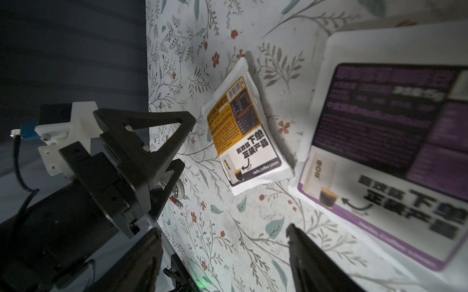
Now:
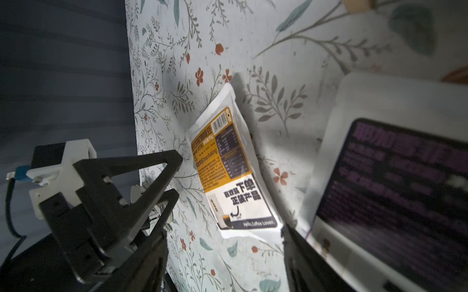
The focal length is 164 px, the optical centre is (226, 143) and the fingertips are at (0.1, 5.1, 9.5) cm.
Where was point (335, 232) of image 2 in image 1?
[325, 152]
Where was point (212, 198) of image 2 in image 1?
[225, 158]
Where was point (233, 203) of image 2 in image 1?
[244, 157]
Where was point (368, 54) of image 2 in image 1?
[346, 22]
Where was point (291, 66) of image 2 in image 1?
[292, 38]
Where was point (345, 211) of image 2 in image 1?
[332, 133]
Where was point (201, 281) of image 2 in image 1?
[211, 247]
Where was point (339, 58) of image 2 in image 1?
[326, 28]
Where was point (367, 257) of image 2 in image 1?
[347, 162]
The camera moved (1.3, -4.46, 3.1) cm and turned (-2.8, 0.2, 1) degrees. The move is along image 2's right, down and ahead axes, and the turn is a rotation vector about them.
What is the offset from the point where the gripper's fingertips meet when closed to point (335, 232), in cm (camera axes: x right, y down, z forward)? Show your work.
Match in image 1: (325, 152)
Lens distortion: small
Without the rotation = (325, 152) rotated by (2.8, -0.2, -1) degrees = (324, 142)
Shift in y = 142 - 232 = -90 px
Pixels from centre = 142 - 143 = -1 px
Depth = (focal length * move down - pixels from centre * move ahead) / shift = (164 * (-4.46) - (-1) * 3.1) / (-90) = (-731.44 - (-3.1)) / (-90) = -728.34 / (-90) = 8.1 cm
Right of the camera ~ 5.4 cm
Down from the camera ~ 4.1 cm
From the fingertips = (right, down, depth) - fingertips = (5.4, 4.1, 8.1) - (0.1, 5.1, 9.5) = (5.3, -1.0, -1.4) cm
Would closing now pinch that exact spot? no
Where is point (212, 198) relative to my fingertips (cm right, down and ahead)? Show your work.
Match in image 1: (225, 158)
Lens distortion: small
Without the rotation = (225, 158) rotated by (2.8, -0.2, -1) degrees = (225, 150)
Shift in y = 150 - 198 = -48 px
Pixels from centre = 150 - 143 = 7 px
Depth = (focal length * move down - pixels from centre * move ahead) / shift = (164 * (-4.46) - 7 * 3.1) / (-48) = (-731.44 - 21.7) / (-48) = -753.14 / (-48) = 15.7 cm
Right of the camera ~ -1.4 cm
Down from the camera ~ 4.9 cm
From the fingertips = (right, down, depth) - fingertips = (-1.4, 4.9, 15.7) - (0.1, 5.1, 9.5) = (-1.5, -0.2, 6.2) cm
Would closing now pinch that exact spot? no
